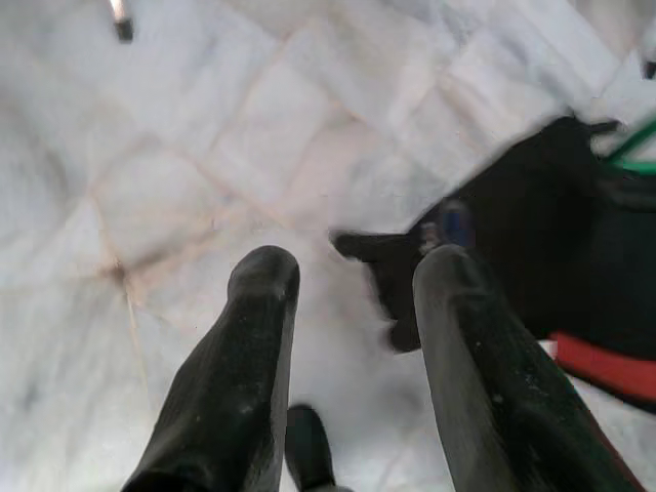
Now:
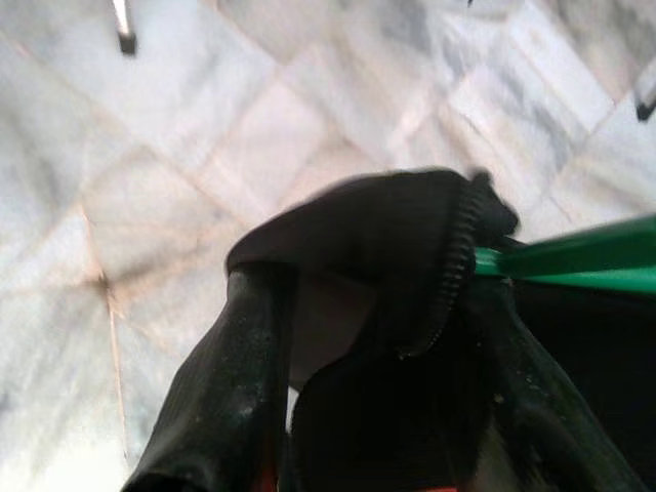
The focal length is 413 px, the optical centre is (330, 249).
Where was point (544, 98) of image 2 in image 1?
[549, 61]
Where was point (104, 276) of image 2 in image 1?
[119, 265]
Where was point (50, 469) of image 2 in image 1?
[83, 456]
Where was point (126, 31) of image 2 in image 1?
[122, 16]
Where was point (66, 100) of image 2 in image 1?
[67, 92]
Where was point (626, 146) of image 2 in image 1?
[634, 104]
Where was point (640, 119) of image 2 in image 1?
[645, 77]
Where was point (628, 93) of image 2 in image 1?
[633, 52]
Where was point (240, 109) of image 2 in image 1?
[242, 90]
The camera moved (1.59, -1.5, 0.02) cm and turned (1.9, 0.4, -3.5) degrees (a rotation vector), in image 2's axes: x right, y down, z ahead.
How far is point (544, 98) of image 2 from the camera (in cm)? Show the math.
In image 1: (549, 61)
Lens distortion: small
Corrected for the turn = (549, 61) rotated by (-1.9, -0.4, 3.5) degrees = (553, 91)
Parallax in x = 553 - 544 = 9 px, too small to triangulate
Depth ≈ 84.9 cm
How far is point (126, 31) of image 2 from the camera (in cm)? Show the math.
In image 1: (122, 16)
Lens distortion: small
Corrected for the turn = (122, 16) rotated by (-1.9, -0.4, 3.5) degrees = (136, 21)
Parallax in x = 136 - 126 = 10 px
Pixels from centre = 136 - 330 = -194 px
Depth = (focal length · move right - pixels from centre · move ahead) / parallax = (413 · 1.59 - (-194) · 0.02) / 10 = (656.67 - (-3.88)) / 10 = 660.55 / 10 = 66.1 cm
